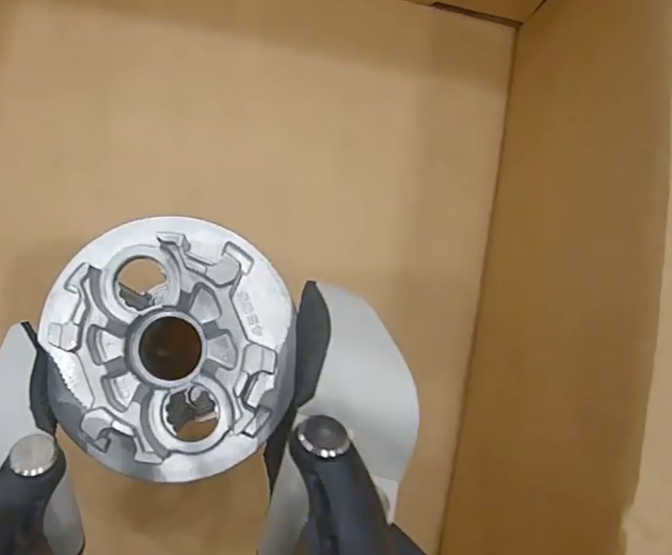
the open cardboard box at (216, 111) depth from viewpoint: 0.18 m
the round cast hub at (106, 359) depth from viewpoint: 0.10 m
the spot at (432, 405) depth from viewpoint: 0.18 m
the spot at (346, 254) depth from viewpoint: 0.18 m
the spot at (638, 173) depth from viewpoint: 0.15 m
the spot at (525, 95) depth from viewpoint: 0.20 m
